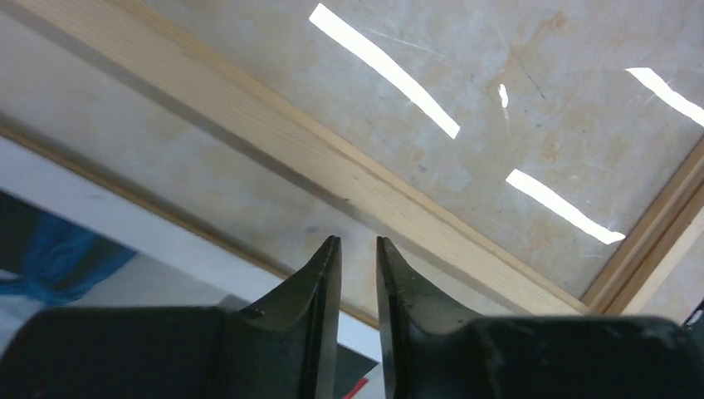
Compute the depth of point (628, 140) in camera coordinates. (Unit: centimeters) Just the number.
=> 20.2
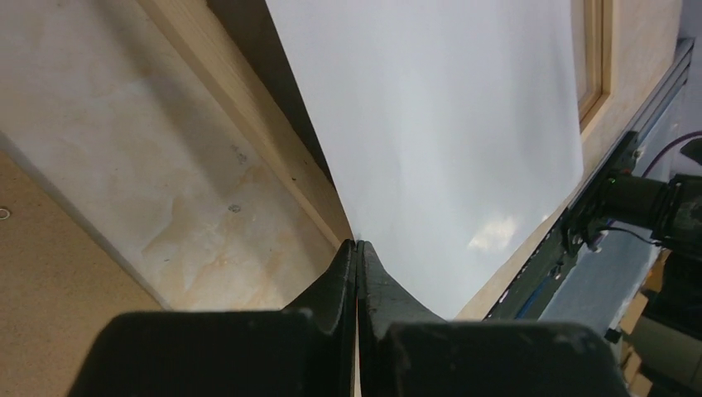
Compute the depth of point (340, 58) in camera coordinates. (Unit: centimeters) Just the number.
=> 17.6
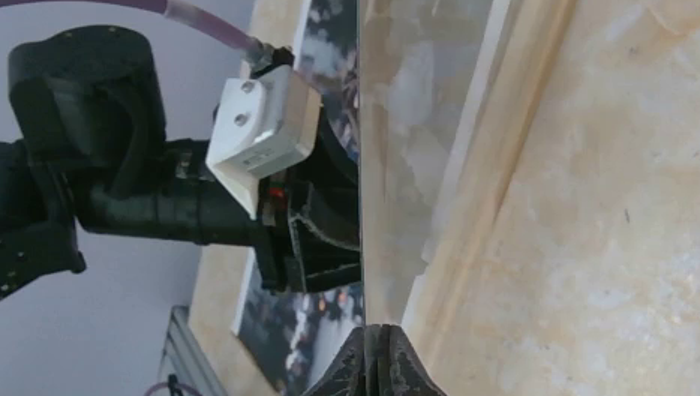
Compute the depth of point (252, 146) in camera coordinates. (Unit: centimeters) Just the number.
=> 29.9
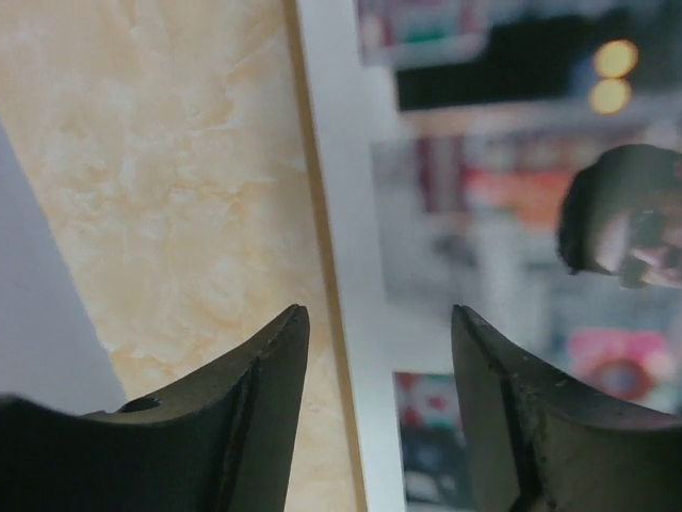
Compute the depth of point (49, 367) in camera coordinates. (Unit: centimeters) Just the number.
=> 26.4
